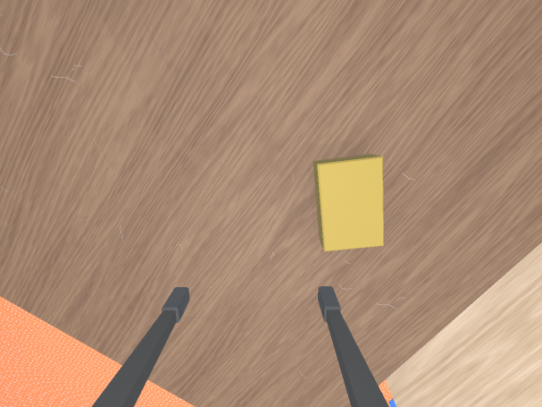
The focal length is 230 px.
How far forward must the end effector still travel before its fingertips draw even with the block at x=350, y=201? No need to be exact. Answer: Only counting the approach direction, the block at x=350, y=201 is forward of the fingertip plane by 7cm.
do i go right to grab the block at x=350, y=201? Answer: yes
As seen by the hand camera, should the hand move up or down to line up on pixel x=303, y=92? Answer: Going by the hand-eye camera, the hand must shift toward pixel x=303, y=92 up.
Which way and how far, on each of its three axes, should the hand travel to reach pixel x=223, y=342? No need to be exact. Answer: The move that takes the tool tip to pixel x=223, y=342, in its own frame, is 4cm to the left, 14cm down and 10cm forward.
